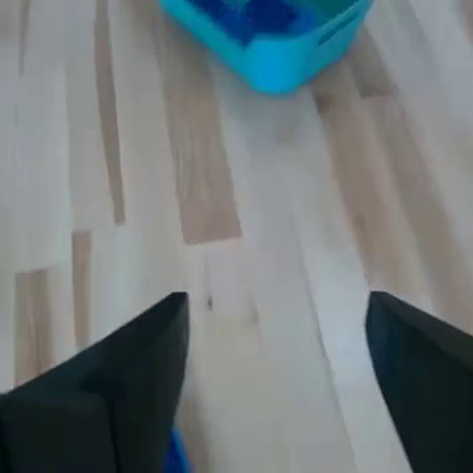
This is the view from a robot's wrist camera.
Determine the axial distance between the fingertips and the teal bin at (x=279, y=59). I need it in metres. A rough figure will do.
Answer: about 0.27 metres
